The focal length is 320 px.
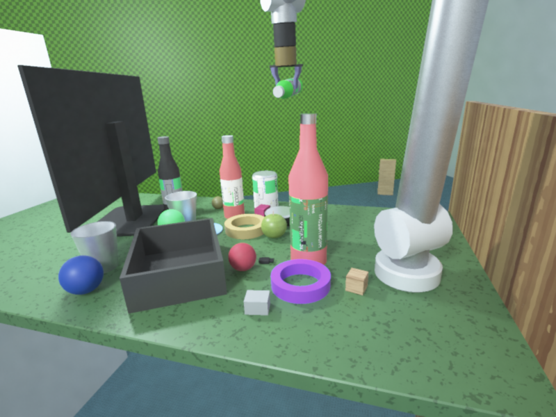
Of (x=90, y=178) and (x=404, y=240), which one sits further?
(x=90, y=178)

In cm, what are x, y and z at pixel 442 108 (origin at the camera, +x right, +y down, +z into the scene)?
(23.5, -14.3, 45.3)

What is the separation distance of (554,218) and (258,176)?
0.674 m

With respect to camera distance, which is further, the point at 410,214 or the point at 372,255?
the point at 372,255

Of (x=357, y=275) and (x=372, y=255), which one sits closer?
(x=357, y=275)

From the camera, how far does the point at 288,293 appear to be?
54.1cm

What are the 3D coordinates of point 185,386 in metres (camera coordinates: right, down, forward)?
(-0.411, 0.792, 1.415)

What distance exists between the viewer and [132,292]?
52.4cm

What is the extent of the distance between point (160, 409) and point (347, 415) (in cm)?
76.7

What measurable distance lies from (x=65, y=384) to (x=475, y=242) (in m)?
1.522

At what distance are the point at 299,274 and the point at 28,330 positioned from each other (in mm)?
1066

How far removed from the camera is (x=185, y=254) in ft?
2.350

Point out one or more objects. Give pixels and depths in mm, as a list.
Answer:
- bottle [308, 197]: 590 mm
- can [265, 188]: 931 mm
- cup [183, 205]: 845 mm
- ball [80, 274]: 559 mm

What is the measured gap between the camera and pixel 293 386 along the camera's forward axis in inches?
16.57

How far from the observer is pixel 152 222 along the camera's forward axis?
888mm

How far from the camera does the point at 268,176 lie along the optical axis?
36.36 inches

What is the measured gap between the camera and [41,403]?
1.163 meters

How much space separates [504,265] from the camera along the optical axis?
20.91 inches
